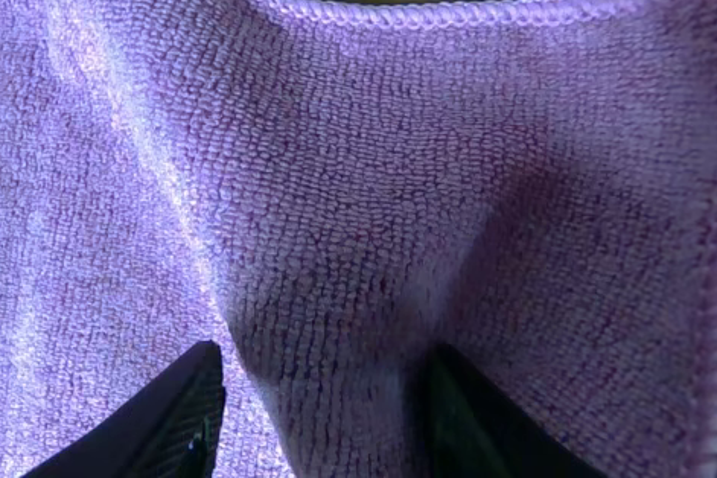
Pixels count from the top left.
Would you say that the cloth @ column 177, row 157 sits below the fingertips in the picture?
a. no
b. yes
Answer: a.
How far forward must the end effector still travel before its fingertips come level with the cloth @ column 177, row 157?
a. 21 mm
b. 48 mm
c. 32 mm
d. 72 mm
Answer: a.
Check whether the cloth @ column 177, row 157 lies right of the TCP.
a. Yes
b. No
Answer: b.
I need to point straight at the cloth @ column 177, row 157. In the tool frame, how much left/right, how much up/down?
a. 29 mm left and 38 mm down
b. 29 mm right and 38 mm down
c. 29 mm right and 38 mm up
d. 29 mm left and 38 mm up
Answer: d.
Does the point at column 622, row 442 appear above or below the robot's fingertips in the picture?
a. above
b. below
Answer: b.
